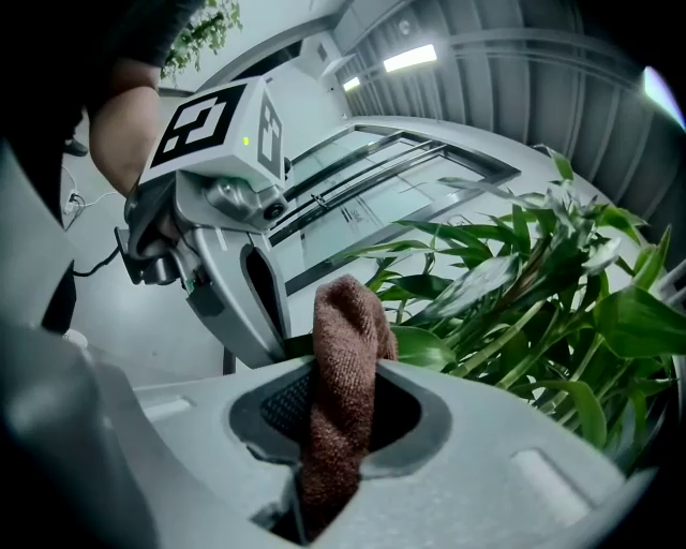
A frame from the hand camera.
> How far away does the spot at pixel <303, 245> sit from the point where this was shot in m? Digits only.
1.39
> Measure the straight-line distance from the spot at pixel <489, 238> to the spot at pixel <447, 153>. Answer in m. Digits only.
1.64
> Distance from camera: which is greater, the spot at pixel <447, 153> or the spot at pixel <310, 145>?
spot at pixel <310, 145>
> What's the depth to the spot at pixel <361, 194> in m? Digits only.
1.46
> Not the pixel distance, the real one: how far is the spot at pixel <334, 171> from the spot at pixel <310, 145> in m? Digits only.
2.14
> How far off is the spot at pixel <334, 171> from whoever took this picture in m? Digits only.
2.02
